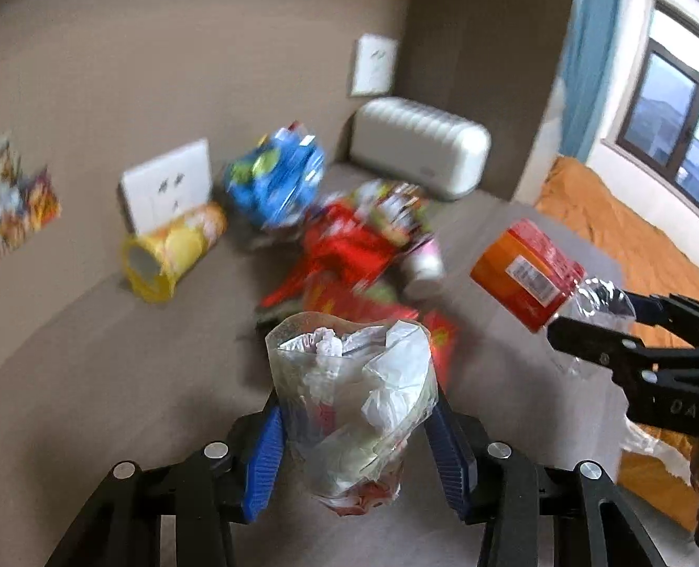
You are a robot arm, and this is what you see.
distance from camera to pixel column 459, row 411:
0.191 m.
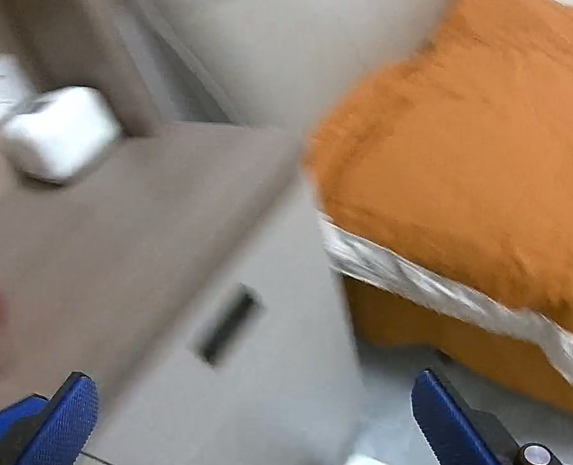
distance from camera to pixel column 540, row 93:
0.788 m.
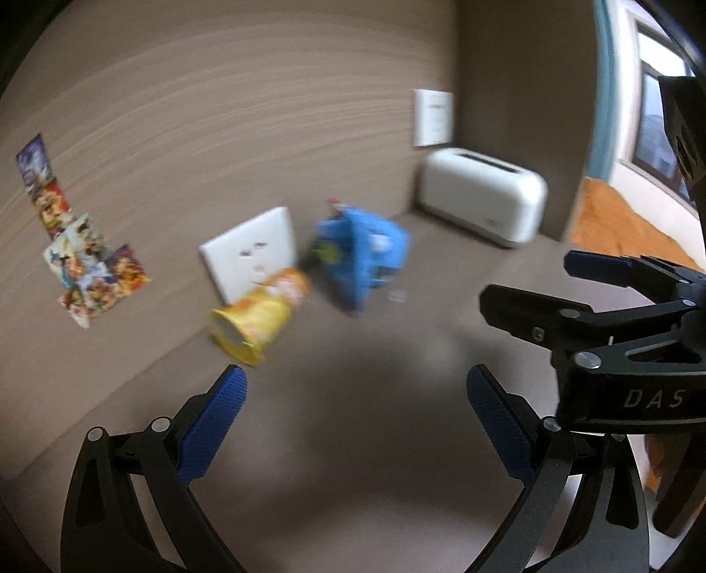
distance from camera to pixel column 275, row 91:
0.175 m.
